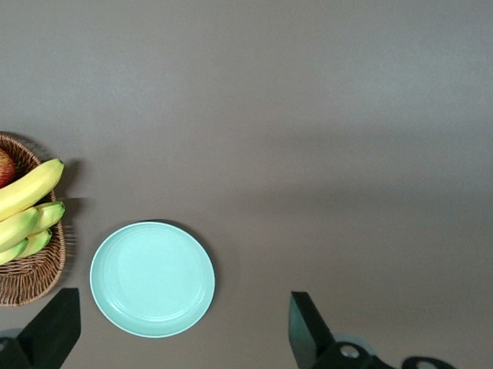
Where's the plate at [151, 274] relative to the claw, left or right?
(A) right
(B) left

(B)

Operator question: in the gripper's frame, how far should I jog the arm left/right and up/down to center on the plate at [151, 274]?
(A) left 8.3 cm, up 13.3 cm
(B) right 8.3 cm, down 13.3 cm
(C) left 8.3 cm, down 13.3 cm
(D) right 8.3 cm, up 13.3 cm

(C)

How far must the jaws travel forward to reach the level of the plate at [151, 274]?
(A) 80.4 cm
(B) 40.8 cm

(B)

